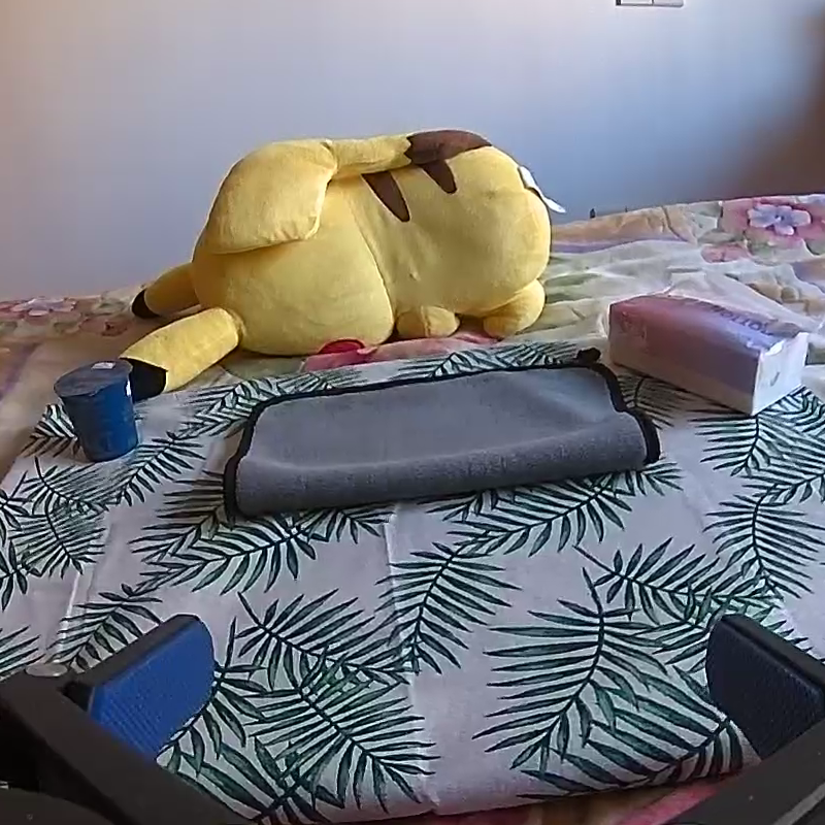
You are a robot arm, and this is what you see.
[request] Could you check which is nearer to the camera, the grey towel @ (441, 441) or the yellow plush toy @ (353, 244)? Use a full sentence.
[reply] In the comparison between the grey towel @ (441, 441) and the yellow plush toy @ (353, 244), the closer to the camera is the grey towel.
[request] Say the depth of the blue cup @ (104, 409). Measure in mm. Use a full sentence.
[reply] Looking through the camera, the blue cup @ (104, 409) is about 554 mm away.
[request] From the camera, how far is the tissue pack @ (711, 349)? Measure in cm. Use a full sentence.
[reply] The z-distance from the camera to the tissue pack @ (711, 349) is 57.7 cm.
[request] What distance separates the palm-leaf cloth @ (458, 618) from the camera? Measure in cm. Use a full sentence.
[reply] The palm-leaf cloth @ (458, 618) appears at a camera distance of 39.6 cm.
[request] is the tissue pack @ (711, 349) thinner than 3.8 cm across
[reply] No.
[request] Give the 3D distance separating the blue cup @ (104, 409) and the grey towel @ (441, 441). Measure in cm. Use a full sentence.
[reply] As the crow flies, the blue cup @ (104, 409) to the grey towel @ (441, 441) is 26.7 cm.
